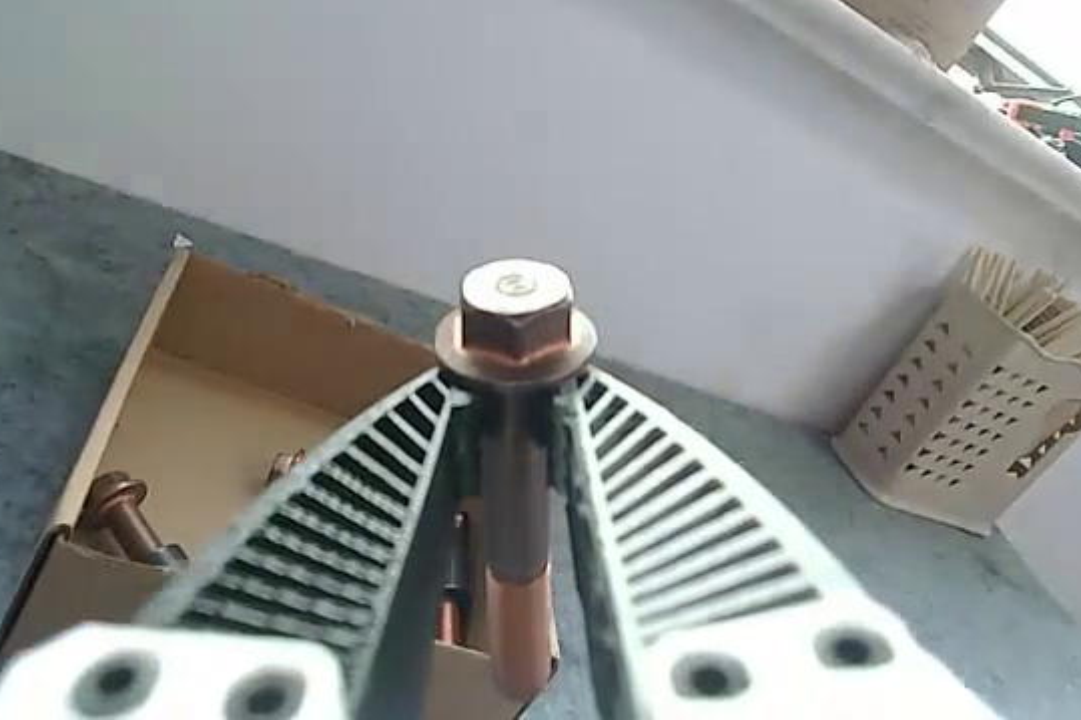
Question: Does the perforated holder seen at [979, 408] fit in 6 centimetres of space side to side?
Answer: No

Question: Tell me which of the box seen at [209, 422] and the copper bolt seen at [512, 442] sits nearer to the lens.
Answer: copper bolt

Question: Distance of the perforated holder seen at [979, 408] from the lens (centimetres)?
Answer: 57.2

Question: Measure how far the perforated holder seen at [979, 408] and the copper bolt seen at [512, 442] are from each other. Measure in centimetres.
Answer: 53.3

